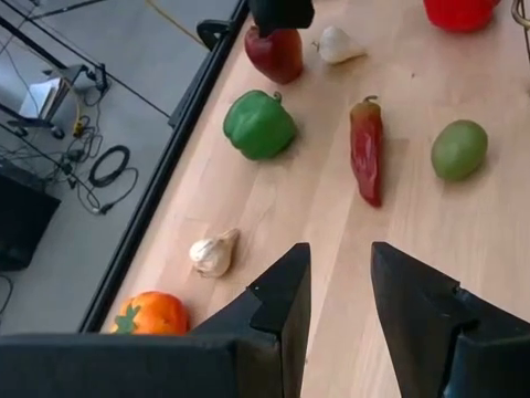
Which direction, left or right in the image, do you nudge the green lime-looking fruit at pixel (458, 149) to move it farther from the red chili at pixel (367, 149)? right
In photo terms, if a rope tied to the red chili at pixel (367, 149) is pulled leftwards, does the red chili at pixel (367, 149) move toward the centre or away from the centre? toward the centre
